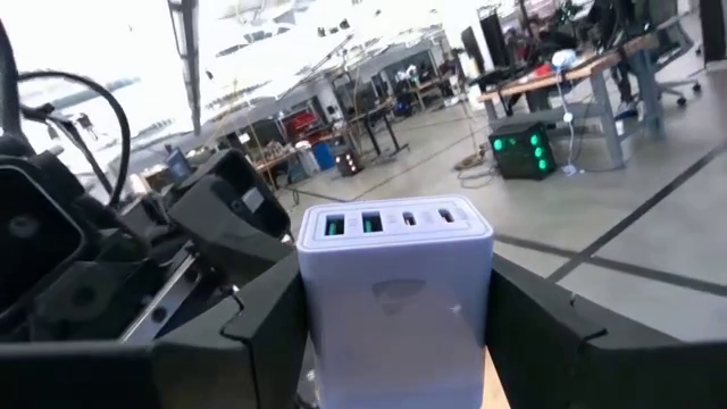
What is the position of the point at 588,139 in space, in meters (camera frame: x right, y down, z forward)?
(1.973, -0.547, 3.188)

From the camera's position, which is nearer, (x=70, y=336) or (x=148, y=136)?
(x=70, y=336)

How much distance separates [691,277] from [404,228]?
7.159 ft

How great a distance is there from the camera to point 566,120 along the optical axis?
3032mm

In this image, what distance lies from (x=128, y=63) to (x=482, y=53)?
402.9 centimetres

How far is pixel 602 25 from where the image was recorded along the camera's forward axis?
9.925 ft

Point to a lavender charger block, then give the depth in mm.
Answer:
(394, 298), 89 mm

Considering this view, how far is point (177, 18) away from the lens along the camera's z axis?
373.2 centimetres

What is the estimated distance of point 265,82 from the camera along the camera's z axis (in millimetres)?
5381

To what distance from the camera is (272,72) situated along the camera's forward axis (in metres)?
5.39

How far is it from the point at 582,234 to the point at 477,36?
2.58 metres

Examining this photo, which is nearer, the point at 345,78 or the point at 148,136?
the point at 148,136

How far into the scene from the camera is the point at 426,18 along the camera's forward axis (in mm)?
5716

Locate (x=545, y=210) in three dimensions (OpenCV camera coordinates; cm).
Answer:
(138.3, 6.5, 276.9)

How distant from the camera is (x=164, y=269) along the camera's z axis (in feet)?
0.52

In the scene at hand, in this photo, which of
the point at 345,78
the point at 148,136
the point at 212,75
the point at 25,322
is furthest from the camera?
the point at 345,78

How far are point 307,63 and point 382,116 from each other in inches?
55.35

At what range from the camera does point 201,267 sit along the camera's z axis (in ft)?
0.54
